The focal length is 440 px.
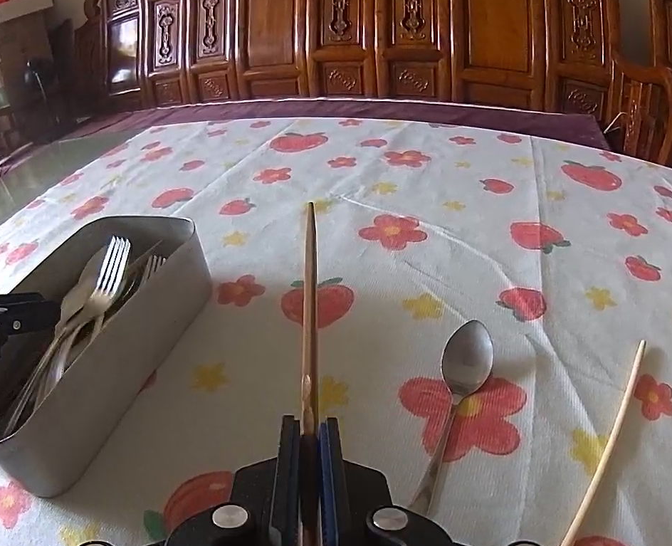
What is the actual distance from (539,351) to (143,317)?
23.9 centimetres

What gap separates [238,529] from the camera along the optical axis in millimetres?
69

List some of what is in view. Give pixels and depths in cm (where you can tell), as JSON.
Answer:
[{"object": "brown chopstick", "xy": [310, 307]}, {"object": "flowered tablecloth", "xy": [561, 214], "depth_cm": 37.9}, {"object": "bin", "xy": [141, 357], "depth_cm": 24.1}, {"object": "metal spoon", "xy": [465, 357], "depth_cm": 23.5}, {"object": "pale chopstick", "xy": [607, 449], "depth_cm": 18.0}]

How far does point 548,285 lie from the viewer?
11.63 inches

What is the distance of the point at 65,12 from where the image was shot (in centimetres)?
154.0

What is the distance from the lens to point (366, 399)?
22.8cm

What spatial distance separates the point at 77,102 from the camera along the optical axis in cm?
167.3

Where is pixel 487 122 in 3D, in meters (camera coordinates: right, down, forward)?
(0.359, -0.362, 0.959)

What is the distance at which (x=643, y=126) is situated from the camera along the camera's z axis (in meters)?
0.68

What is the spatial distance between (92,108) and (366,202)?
1830 mm

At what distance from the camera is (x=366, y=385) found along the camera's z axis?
0.775ft

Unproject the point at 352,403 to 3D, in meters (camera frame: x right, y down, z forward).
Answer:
(0.009, 0.069, 0.227)

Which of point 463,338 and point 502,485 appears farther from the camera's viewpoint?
point 463,338

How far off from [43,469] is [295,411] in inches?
5.52

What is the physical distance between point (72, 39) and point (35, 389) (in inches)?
81.80

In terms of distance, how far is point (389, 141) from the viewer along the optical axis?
555 millimetres

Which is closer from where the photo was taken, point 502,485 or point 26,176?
point 502,485

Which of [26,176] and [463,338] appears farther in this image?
[26,176]
